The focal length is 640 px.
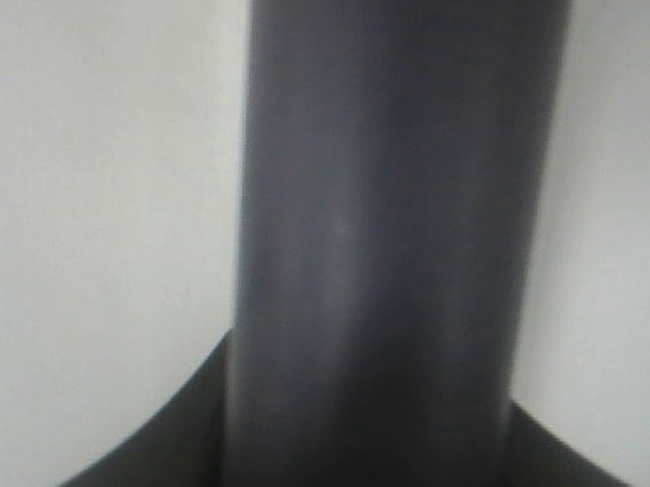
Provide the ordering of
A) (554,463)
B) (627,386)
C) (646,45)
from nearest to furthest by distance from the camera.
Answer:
(554,463) → (646,45) → (627,386)

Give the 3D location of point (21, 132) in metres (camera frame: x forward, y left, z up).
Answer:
(0.237, 0.112, 0.041)

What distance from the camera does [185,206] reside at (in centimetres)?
24.1

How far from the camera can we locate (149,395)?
10.79 inches

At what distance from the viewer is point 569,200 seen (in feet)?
0.736

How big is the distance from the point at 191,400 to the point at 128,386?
197 mm

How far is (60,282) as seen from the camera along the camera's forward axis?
0.258 metres

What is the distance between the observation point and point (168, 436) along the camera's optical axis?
8.1cm

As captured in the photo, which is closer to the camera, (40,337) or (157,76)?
(157,76)

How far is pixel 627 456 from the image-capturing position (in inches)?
10.26

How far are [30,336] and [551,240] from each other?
0.210m

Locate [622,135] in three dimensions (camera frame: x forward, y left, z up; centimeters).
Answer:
(21.4, -10.0, 3.6)

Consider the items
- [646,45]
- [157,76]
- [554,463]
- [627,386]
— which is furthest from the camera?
[627,386]

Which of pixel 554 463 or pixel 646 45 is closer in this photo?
pixel 554 463

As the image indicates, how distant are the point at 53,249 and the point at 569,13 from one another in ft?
0.673

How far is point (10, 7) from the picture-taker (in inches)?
8.65

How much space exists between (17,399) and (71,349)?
0.123ft

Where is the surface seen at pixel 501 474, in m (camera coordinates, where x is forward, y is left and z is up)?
(0.073, -0.020, -0.026)

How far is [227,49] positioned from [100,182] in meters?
0.071

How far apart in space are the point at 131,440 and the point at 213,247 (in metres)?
0.167

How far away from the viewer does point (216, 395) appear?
0.092 meters

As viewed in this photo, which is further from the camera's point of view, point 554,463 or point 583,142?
point 583,142

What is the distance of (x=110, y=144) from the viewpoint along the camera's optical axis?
0.770ft
